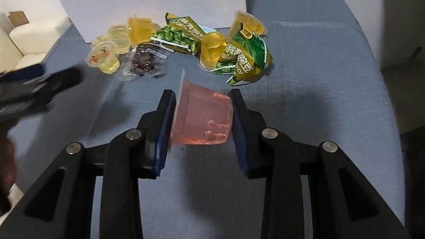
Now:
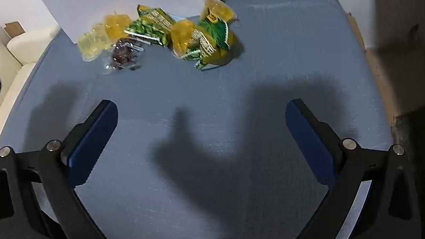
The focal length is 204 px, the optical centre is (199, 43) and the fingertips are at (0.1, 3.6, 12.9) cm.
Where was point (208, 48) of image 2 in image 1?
[245, 66]
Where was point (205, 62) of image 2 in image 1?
[238, 79]
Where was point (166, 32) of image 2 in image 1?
[196, 39]
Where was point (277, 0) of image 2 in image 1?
[303, 19]
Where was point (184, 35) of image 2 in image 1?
[215, 48]
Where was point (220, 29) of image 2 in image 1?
[257, 47]
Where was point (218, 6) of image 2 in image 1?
[250, 21]
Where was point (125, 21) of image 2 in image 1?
[149, 26]
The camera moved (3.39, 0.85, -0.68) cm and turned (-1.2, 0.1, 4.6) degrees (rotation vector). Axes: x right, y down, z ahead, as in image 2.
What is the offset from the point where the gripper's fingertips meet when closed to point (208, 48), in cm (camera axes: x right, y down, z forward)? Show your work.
In image 1: (245, 66)
Lens distortion: small
With the camera's turn undone = (245, 66) rotated by (1.2, -0.1, -4.6) degrees = (246, 58)
Disparity in x = 246 - 208 = 38 px
Pixels from centre = 246 - 199 = 47 px
Depth = (focal length * move right - pixels from centre * move ahead) / disparity = (204 * 3.39 - 47 * (-0.68)) / 38 = (691.56 - (-31.96)) / 38 = 723.52 / 38 = 19.0 cm
Right of the camera = (x - centre x) * depth / focal length = (208 - 199) * 19.0 / 204 = 0.8 cm
Down from the camera = (y - centre y) * depth / focal length = (48 - 43) * 19.0 / 204 = 0.5 cm
Offset = (right, down, depth) - fingertips = (0.8, 0.5, 19.0) - (0.1, 3.6, 12.9) = (0.7, -3.1, 6.1) cm
Between the fingers? no
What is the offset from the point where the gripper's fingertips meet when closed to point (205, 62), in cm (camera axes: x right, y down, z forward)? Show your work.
In image 1: (238, 79)
Lens distortion: small
With the camera's turn undone = (238, 79) rotated by (1.2, -0.1, -4.6) degrees = (240, 71)
Disparity in x = 240 - 205 = 35 px
Pixels from centre = 240 - 199 = 41 px
Depth = (focal length * move right - pixels from centre * move ahead) / disparity = (204 * 3.39 - 41 * (-0.68)) / 35 = (691.56 - (-27.88)) / 35 = 719.44 / 35 = 20.6 cm
Right of the camera = (x - centre x) * depth / focal length = (205 - 199) * 20.6 / 204 = 0.6 cm
Down from the camera = (y - centre y) * depth / focal length = (62 - 43) * 20.6 / 204 = 1.9 cm
Offset = (right, down, depth) - fingertips = (0.6, 1.9, 20.6) - (0.1, 3.6, 12.9) = (0.5, -1.7, 7.7) cm
Between the fingers? no
